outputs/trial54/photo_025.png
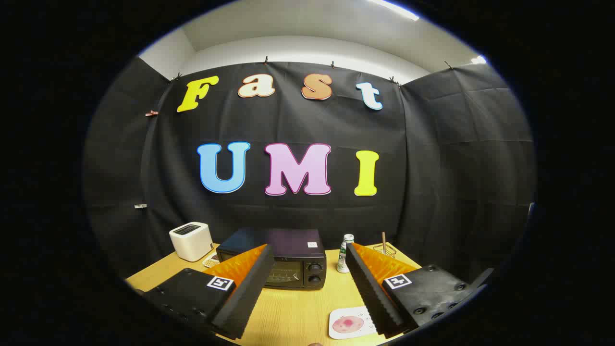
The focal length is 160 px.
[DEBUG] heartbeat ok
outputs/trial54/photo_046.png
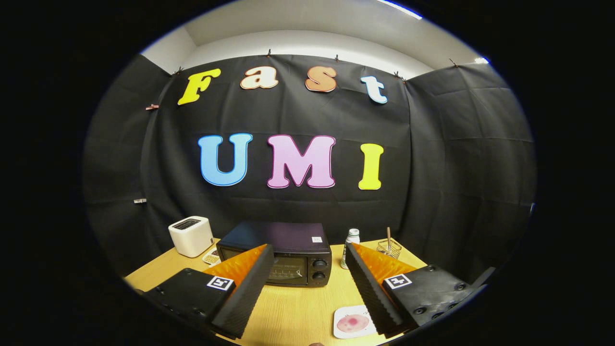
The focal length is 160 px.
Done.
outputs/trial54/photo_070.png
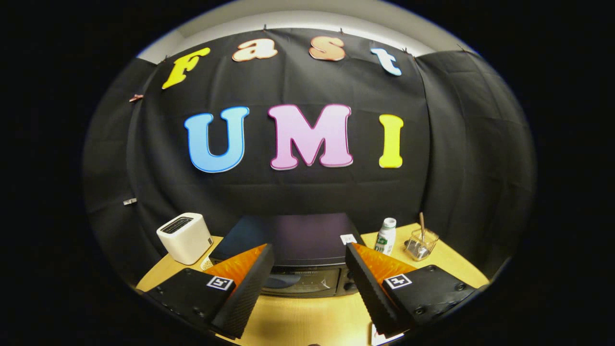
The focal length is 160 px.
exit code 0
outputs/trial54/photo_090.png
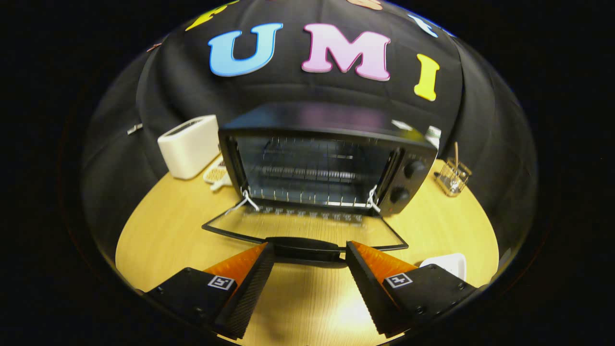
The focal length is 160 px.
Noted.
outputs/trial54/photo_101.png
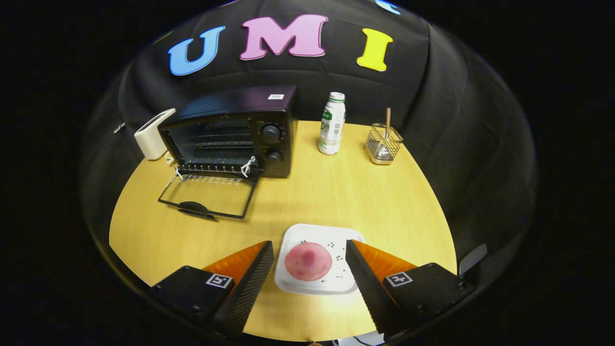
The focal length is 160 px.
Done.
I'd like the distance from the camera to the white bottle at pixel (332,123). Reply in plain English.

The camera depth at the white bottle at pixel (332,123) is 377 mm.

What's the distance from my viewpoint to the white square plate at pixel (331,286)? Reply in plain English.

The camera depth at the white square plate at pixel (331,286) is 210 mm.

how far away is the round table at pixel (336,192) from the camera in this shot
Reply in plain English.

From the lens, the round table at pixel (336,192) is about 358 mm away.

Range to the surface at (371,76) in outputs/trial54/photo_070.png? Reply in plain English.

The surface at (371,76) in outputs/trial54/photo_070.png is at a depth of 658 mm.

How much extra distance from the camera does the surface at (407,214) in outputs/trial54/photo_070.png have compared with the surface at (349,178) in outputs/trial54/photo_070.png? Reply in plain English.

The depth offset of the surface at (407,214) in outputs/trial54/photo_070.png relative to the surface at (349,178) in outputs/trial54/photo_070.png is 109 mm.

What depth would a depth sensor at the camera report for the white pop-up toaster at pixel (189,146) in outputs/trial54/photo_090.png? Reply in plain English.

The white pop-up toaster at pixel (189,146) in outputs/trial54/photo_090.png is at a depth of 334 mm.

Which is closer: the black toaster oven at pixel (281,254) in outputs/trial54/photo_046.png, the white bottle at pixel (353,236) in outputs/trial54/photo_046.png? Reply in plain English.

Checking the black toaster oven at pixel (281,254) in outputs/trial54/photo_046.png against the white bottle at pixel (353,236) in outputs/trial54/photo_046.png, the one with less depth is the black toaster oven.

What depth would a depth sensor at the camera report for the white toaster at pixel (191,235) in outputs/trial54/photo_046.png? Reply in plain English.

The camera is separated from the white toaster at pixel (191,235) in outputs/trial54/photo_046.png by 462 mm.

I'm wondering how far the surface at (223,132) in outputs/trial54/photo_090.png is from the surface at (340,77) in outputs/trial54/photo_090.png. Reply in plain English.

A string stretched from the surface at (340,77) in outputs/trial54/photo_090.png to the surface at (223,132) in outputs/trial54/photo_090.png would measure 534 mm.

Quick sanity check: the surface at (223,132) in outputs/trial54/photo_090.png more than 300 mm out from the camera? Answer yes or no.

No

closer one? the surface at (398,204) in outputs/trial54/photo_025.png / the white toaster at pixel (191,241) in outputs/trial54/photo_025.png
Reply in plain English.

Between the white toaster at pixel (191,241) in outputs/trial54/photo_025.png and the surface at (398,204) in outputs/trial54/photo_025.png, the nearer to the camera turns out to be the white toaster at pixel (191,241) in outputs/trial54/photo_025.png.

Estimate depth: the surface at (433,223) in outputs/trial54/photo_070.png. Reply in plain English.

From the lens, the surface at (433,223) in outputs/trial54/photo_070.png is about 760 mm away.

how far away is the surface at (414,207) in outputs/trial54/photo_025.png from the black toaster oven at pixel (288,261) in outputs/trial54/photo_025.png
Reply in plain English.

The estimated distance from the surface at (414,207) in outputs/trial54/photo_025.png to the black toaster oven at pixel (288,261) in outputs/trial54/photo_025.png is 953 mm.

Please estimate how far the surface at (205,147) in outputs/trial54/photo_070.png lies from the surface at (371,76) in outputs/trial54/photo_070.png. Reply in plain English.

The segment joining the surface at (205,147) in outputs/trial54/photo_070.png and the surface at (371,76) in outputs/trial54/photo_070.png has a length of 963 mm.

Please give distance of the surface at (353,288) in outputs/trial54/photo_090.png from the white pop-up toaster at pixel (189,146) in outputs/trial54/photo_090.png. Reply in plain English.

The vector from the surface at (353,288) in outputs/trial54/photo_090.png to the white pop-up toaster at pixel (189,146) in outputs/trial54/photo_090.png has a length of 524 mm.

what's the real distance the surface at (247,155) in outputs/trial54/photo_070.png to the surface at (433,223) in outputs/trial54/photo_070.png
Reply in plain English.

The surface at (433,223) in outputs/trial54/photo_070.png lies at a distance from the surface at (247,155) in outputs/trial54/photo_070.png of about 1169 mm.

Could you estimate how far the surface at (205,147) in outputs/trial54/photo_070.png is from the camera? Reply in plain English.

As far as I can tell, the surface at (205,147) in outputs/trial54/photo_070.png is 577 mm from the camera.

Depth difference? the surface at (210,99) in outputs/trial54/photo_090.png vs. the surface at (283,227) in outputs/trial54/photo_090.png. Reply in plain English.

From the camera, the surface at (210,99) in outputs/trial54/photo_090.png is more distant than the surface at (283,227) in outputs/trial54/photo_090.png by 201 mm.

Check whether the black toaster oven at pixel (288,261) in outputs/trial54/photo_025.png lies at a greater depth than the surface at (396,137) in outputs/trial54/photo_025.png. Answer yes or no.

No

